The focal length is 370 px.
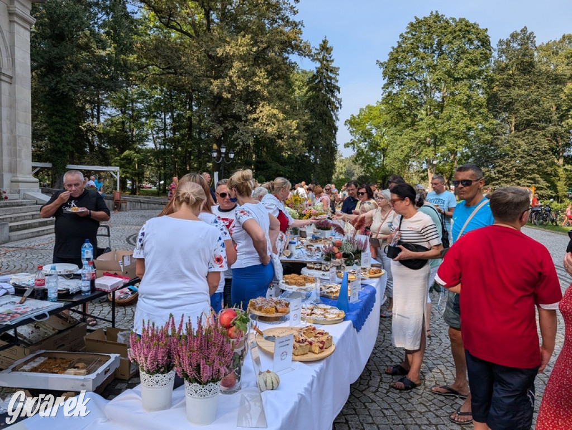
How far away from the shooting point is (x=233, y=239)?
3.27 metres

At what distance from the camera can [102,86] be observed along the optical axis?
68.6 ft

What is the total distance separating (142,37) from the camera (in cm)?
2759

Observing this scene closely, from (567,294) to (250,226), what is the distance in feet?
6.67

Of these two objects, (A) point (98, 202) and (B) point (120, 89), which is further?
(B) point (120, 89)

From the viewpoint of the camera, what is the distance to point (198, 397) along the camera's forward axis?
1542 mm

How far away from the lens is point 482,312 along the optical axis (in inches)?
85.8

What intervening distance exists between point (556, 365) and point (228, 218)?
260cm

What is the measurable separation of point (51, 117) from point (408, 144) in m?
22.7

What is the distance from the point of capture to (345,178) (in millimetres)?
35469

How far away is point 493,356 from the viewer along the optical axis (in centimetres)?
215

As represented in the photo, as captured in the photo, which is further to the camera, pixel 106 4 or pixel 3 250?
pixel 106 4

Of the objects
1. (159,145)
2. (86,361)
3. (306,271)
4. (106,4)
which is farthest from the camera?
(159,145)

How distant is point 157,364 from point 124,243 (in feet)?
31.2

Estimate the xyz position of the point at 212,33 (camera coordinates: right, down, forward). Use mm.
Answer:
(-4193, -10378, 21266)

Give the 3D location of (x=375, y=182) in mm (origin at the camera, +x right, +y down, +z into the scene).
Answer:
(8325, -3053, 34812)

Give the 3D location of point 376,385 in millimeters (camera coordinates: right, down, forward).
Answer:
(879, 1647, 3607)

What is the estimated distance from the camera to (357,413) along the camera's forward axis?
313 centimetres

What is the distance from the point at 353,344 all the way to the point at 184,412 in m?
1.64

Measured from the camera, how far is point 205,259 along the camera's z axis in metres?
2.14

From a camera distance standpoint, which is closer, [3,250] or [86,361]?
[86,361]

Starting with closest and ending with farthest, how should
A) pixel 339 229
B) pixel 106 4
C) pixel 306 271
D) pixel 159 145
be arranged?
pixel 306 271
pixel 339 229
pixel 106 4
pixel 159 145

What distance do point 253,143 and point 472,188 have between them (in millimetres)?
22071
